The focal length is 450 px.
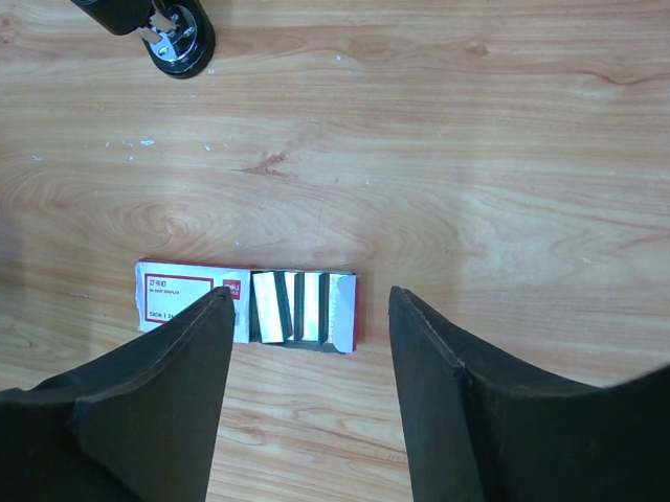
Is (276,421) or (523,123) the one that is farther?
(276,421)

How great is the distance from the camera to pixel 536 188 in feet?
0.67

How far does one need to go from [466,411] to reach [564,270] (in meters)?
0.15

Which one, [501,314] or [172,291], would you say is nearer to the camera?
[501,314]

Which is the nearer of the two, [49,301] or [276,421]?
[276,421]

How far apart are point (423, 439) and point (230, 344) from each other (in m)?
0.07

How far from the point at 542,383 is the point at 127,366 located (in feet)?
0.24

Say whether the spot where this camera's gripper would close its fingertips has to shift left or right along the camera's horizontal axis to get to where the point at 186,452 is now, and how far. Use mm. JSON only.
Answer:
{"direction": "left", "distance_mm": 18}

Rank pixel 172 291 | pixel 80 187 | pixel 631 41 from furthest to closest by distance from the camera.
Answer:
pixel 80 187, pixel 172 291, pixel 631 41

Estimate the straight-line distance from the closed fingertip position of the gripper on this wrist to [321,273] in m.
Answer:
0.07

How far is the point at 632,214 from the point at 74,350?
0.30 m

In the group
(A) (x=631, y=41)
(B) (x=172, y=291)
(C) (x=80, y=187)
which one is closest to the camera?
(A) (x=631, y=41)

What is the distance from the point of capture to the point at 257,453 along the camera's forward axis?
0.800 ft

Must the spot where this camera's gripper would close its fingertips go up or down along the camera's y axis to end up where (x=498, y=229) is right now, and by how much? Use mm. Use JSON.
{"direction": "up", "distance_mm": 27}

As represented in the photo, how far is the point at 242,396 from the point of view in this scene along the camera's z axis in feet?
0.80

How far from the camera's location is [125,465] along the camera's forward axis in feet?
0.21

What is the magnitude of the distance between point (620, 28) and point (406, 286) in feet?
0.46

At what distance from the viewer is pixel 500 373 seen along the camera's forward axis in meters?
0.08

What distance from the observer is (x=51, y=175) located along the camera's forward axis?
26.2 cm

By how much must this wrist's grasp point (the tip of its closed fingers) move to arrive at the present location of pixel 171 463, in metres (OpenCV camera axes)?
(-0.018, 0.025, -0.063)

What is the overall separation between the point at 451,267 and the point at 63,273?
0.745 ft

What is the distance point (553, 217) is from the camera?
202 millimetres

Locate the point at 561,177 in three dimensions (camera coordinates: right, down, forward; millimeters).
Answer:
(99, -32, 201)

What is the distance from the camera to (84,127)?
0.834 feet

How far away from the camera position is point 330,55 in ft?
0.72

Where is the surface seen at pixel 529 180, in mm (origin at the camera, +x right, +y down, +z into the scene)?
(86, -31, 204)

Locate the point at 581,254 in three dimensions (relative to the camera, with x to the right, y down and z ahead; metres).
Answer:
(0.107, 0.002, 0.201)
